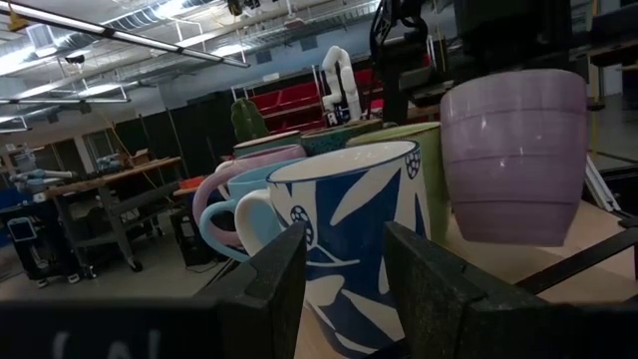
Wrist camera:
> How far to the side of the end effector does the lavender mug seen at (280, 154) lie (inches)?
2.1 inches to the left
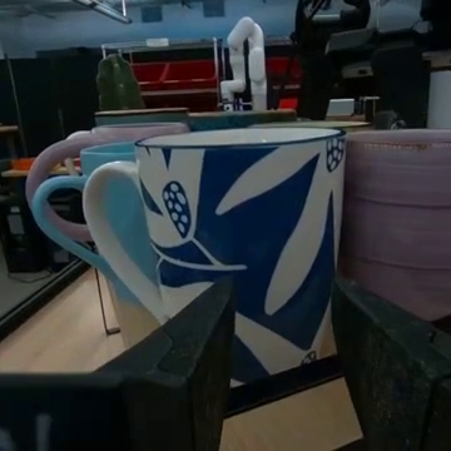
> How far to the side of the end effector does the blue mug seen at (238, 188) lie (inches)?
0.6 inches to the left
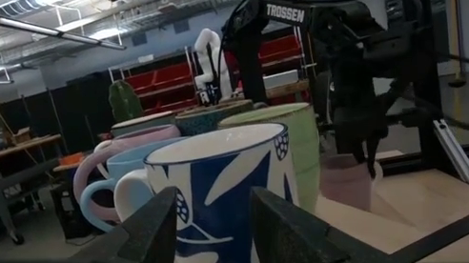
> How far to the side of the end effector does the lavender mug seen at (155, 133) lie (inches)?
1.9 inches to the left
